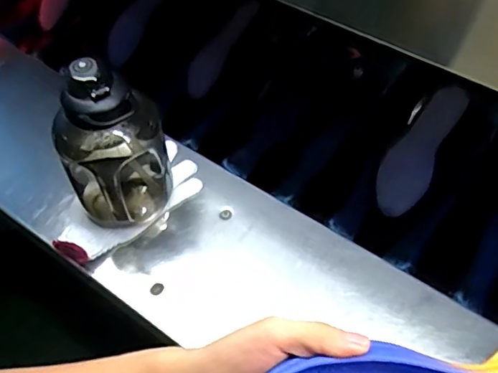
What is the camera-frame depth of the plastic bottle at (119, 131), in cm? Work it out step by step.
Edges: (88, 57), (131, 226)
Real size across the line of sight ≈ 20.9 cm
Apparent size = √((131 − 88)² + (226 − 57)²) = 174 px
Focal length ≈ 520 px
Distance = focal length × real size / apparent size = 520 × 20.9 / 174 = 62.5 cm
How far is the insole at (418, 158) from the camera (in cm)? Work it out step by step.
Edges: (447, 86), (386, 215)
Real size across the line of sight ≈ 20.7 cm
Apparent size = √((447 − 386)² + (215 − 86)²) = 143 px
Distance = focal length × real size / apparent size = 520 × 20.7 / 143 = 75.3 cm
